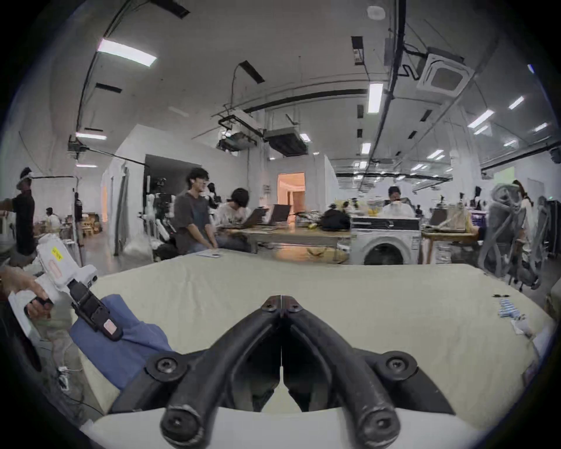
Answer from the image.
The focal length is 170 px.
The camera is separated from the spot at pixel <259, 160> by 20.2 ft.
The segment joining the spot at pixel <202, 238> and the spot at pixel <259, 160> has a length of 17.5 ft.
From the camera's viewpoint, the farther of the spot at pixel <143, 174> and the spot at pixel <202, 238> is the spot at pixel <143, 174>.
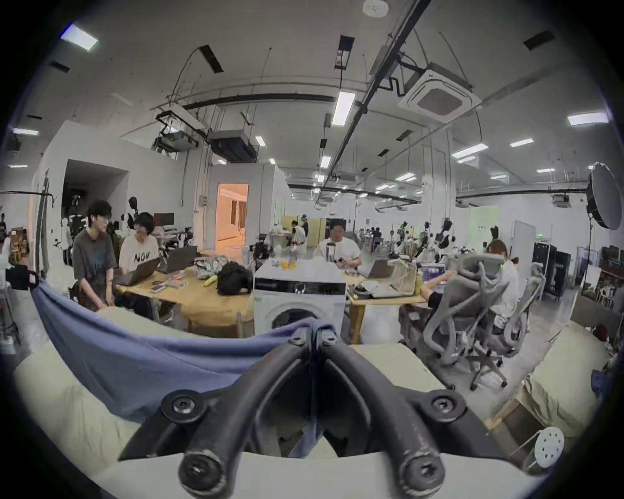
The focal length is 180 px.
The camera is separated from the spot at pixel <310, 203> by 25.3 ft.
The segment joining the spot at pixel <310, 203> and the spot at pixel <331, 199> has a length of 3.0 ft.
From the camera's viewpoint, the farther of the spot at pixel <444, 178> and the spot at pixel <407, 321> is the spot at pixel <444, 178>.
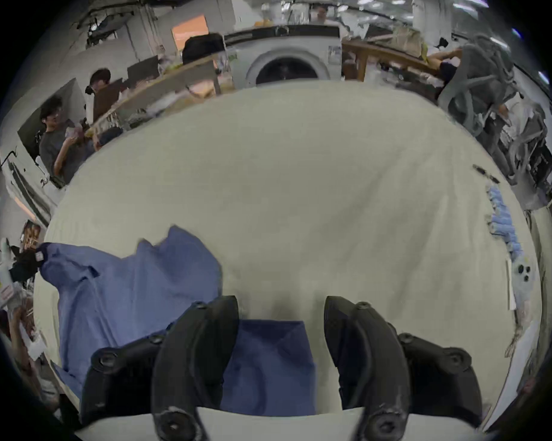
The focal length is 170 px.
The camera is separated from the spot at pixel <341, 291> by 0.4 ft.
The segment joining the spot at pixel <341, 291> and the spot at pixel <237, 75> has a length of 3.4 ft.
From the camera's viewpoint, the farther of the spot at pixel <261, 267> and the spot at pixel <160, 181> is the spot at pixel <160, 181>.
